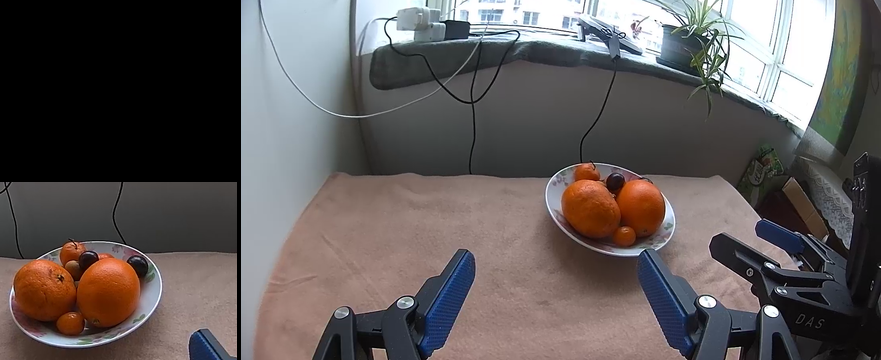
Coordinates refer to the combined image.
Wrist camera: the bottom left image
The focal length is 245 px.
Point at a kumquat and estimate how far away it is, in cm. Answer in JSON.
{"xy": [70, 323], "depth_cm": 23.7}
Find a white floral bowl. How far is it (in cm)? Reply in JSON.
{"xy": [154, 290], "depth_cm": 26.2}
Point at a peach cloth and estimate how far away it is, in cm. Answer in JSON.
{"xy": [223, 310], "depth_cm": 25.3}
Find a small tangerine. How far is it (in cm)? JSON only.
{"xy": [72, 251], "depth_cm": 31.5}
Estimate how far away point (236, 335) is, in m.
0.221
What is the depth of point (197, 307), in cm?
26.6
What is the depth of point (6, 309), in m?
0.308
